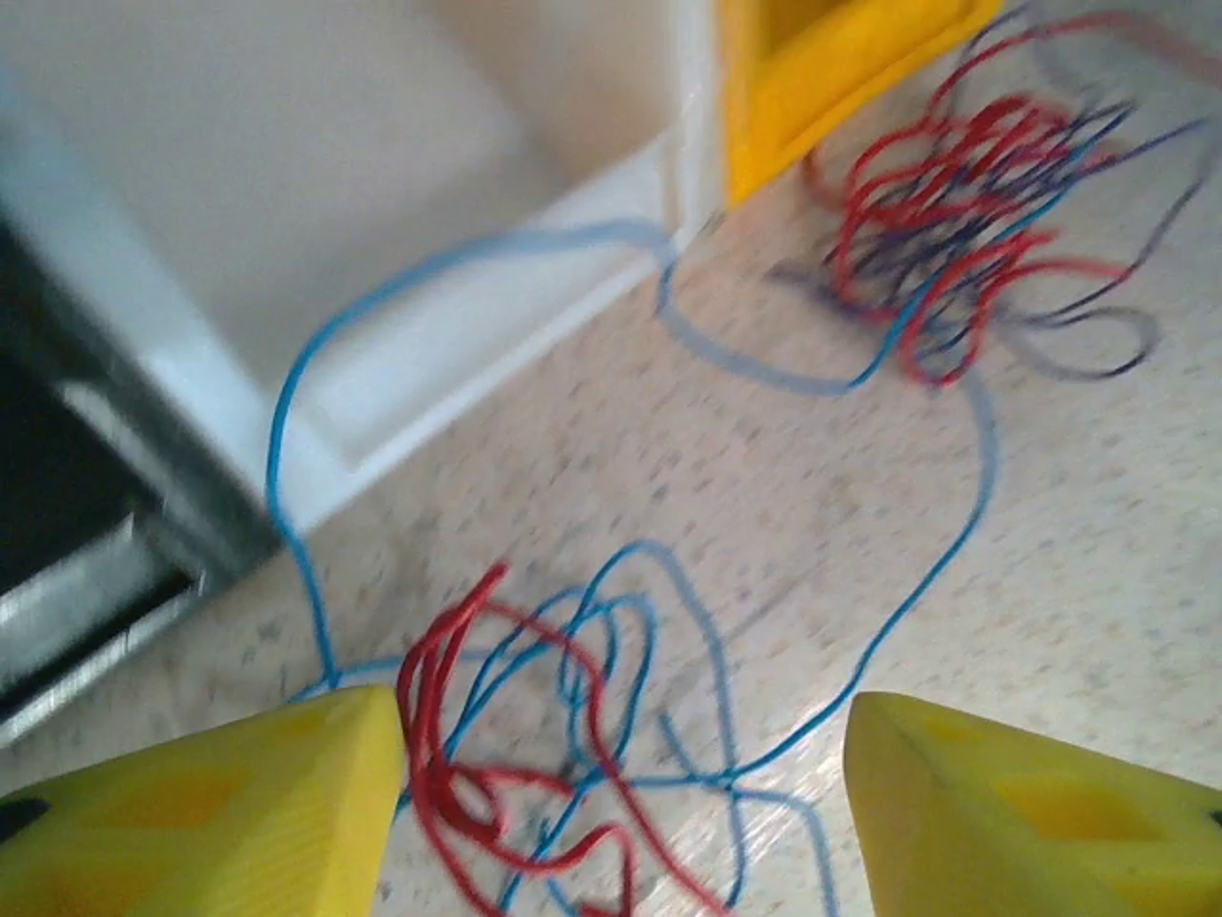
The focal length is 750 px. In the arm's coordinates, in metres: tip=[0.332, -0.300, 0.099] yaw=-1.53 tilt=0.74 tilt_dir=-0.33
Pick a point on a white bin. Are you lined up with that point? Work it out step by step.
White bin: at (222, 167)
Spot straight below the gripper: (504, 676)
Gap right in the image: about -0.071 m
Gap up in the image: about 0.114 m
Image right, in the arm's axes = (cos(yaw), sin(yaw)) = (cos(-1.53), sin(-1.53)) = (0.041, -0.999)
Image up, in the arm's axes = (-sin(yaw), cos(yaw)) = (0.999, 0.041)
Move = gap right * image right + gap up * image up = -0.071 * (0.041, -0.999) + 0.114 * (0.999, 0.041) = (0.111, 0.076) m
Goal = tip + move = (0.332, -0.300) + (0.111, 0.076) = (0.443, -0.224) m
Length of the move = sqrt(0.111^2 + 0.076^2) = 0.135 m
Lined up (within 0.02 m)? 0.135 >= 0.02, so no
